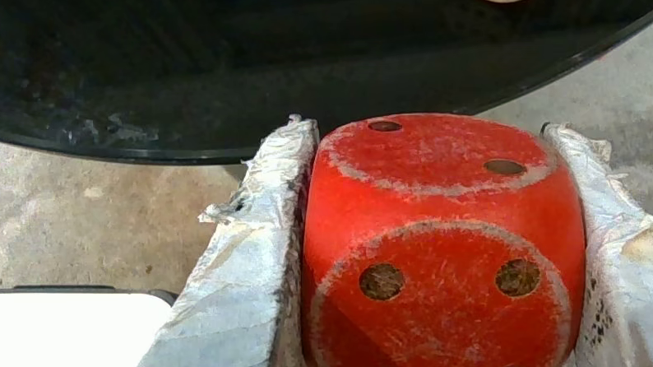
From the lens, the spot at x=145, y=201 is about 773 millimetres away.
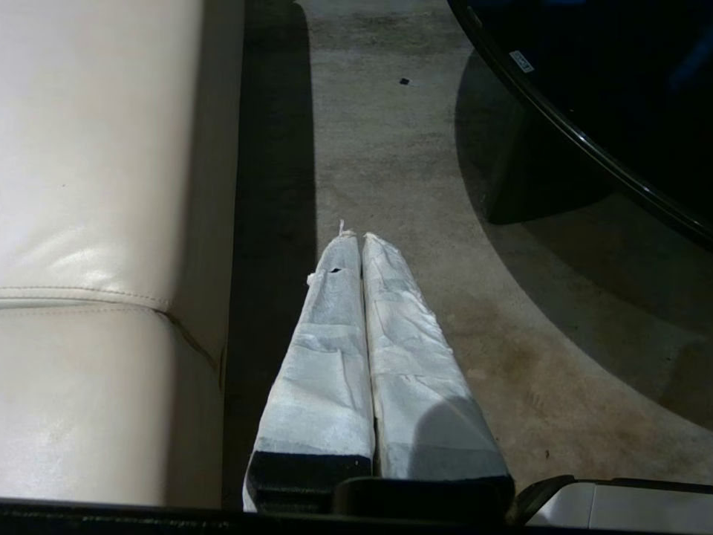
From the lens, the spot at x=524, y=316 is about 792 millimetres away.
